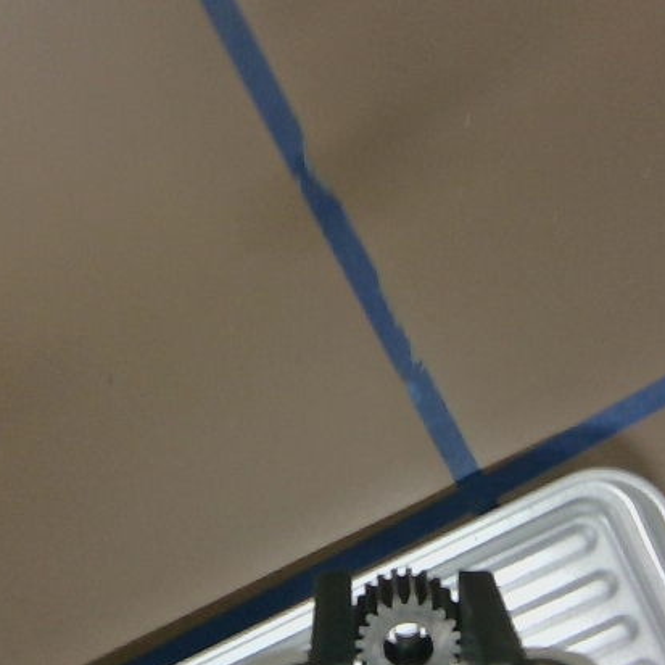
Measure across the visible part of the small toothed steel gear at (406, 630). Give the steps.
Real span: about 1.7 cm
Opposite edges: (358, 630), (456, 630)
Span in the image = 456 - 358 = 98 px
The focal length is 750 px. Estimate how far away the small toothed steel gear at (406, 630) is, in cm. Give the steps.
Depth = focal length * real span / span in the image = 750 * 1.7 / 98 = 13.0 cm
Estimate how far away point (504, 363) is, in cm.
25.5
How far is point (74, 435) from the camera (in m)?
0.260
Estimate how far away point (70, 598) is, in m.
0.271
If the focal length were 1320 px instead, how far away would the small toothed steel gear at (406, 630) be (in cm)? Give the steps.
Depth = focal length * real span / span in the image = 1320 * 1.7 / 98 = 22.9 cm
